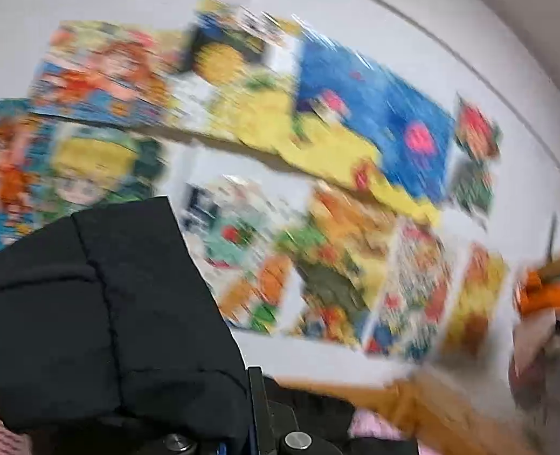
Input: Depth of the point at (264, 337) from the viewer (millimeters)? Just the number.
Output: 717
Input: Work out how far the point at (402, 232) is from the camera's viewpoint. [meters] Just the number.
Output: 0.828
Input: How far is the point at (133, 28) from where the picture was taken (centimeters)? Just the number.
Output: 59.8
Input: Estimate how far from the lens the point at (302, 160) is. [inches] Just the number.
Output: 28.4
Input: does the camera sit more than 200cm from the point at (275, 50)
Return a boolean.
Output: false
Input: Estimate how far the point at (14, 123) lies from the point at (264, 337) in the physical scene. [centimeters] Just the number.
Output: 74.3
